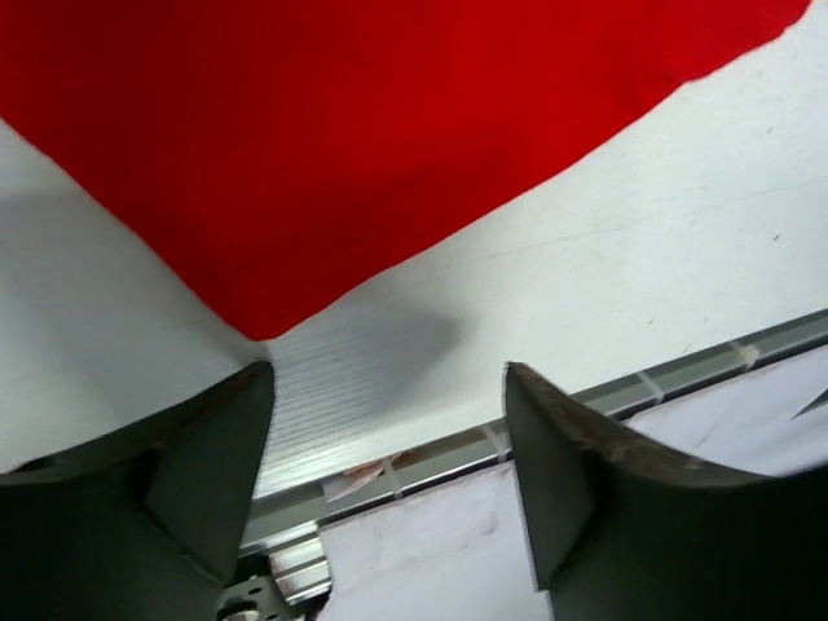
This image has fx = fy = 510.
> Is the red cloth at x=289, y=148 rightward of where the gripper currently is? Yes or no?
No
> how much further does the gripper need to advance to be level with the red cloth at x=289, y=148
Approximately 0.5in
